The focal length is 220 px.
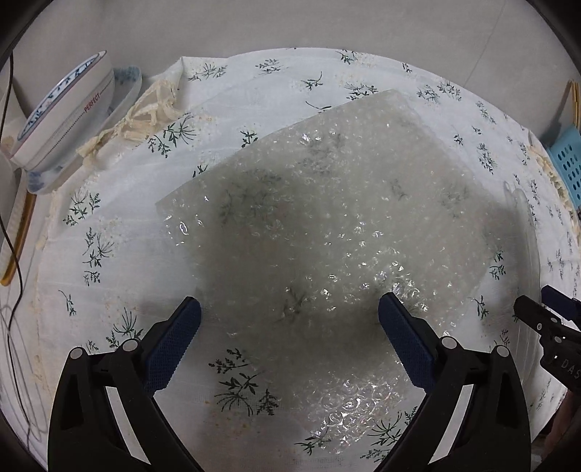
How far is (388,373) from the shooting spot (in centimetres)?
10.2

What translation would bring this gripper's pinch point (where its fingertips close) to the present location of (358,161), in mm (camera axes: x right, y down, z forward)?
(49, -89, 13)

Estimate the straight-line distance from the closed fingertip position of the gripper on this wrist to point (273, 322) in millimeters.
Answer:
22

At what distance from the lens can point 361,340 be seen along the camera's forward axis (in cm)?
10.9

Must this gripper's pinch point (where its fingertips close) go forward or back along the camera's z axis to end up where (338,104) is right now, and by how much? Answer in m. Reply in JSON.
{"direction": "forward", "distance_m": 0.038}

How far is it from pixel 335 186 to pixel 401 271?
0.067 m

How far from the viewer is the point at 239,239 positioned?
125 mm

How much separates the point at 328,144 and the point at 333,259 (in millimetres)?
83

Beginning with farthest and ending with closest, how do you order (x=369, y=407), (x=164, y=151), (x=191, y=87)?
(x=191, y=87), (x=164, y=151), (x=369, y=407)

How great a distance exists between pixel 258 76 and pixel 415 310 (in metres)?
0.245

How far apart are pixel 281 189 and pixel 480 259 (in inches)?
6.22

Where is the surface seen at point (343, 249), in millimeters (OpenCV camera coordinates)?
(31, 6, 124)

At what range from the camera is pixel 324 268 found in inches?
4.75

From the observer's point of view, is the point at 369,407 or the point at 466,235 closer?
the point at 369,407

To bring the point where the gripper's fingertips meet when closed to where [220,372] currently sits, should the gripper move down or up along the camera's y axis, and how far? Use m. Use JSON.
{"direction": "down", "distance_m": 0.038}

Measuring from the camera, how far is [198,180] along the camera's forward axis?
0.137 meters

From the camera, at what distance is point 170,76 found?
5.61 inches

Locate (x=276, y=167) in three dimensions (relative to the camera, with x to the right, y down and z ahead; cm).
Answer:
(-0.8, -4.6, 14.0)

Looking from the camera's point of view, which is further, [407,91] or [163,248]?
[407,91]

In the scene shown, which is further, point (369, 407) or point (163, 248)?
point (163, 248)

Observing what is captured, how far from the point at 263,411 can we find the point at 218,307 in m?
0.065

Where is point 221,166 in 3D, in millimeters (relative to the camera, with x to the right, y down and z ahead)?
(-45, -49, 140)

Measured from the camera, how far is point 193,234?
0.126 meters

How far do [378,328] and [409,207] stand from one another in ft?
0.265

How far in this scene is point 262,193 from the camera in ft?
0.439

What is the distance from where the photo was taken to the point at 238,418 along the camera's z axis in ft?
0.307

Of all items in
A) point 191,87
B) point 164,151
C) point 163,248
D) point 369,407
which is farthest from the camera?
point 191,87
